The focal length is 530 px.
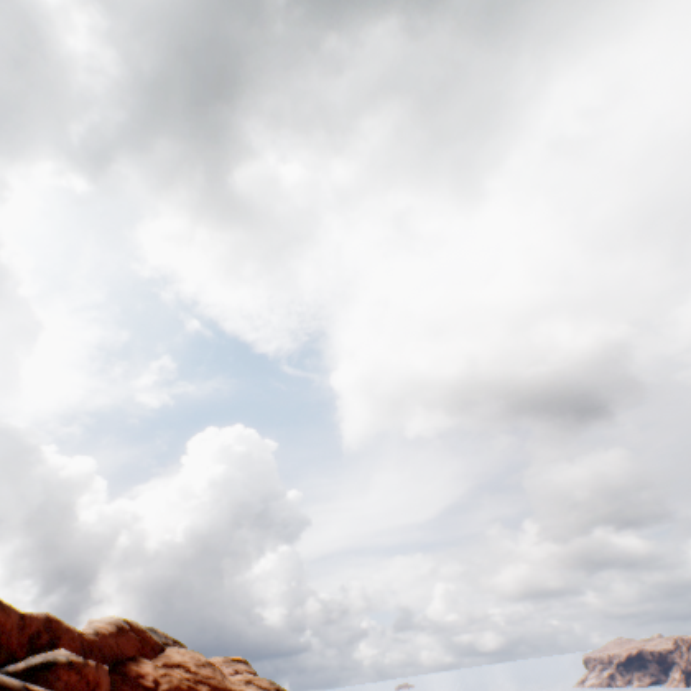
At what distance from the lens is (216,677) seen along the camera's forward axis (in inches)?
1226

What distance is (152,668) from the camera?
27.6 metres

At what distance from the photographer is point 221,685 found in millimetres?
30656

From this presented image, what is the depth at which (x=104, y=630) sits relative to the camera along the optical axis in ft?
92.1

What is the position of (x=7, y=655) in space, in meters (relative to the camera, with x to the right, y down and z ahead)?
(-15.39, 14.29, 20.51)

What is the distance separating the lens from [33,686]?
16657 mm

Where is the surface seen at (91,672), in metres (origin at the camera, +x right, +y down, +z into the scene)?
(-11.80, 15.34, 21.20)

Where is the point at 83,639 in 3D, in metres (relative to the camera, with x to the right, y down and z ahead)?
(-14.49, 16.44, 25.43)

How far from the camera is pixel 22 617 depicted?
22.5m

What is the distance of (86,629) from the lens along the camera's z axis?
2766 centimetres

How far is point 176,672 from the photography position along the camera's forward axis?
28779 millimetres

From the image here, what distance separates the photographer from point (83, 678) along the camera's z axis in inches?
797
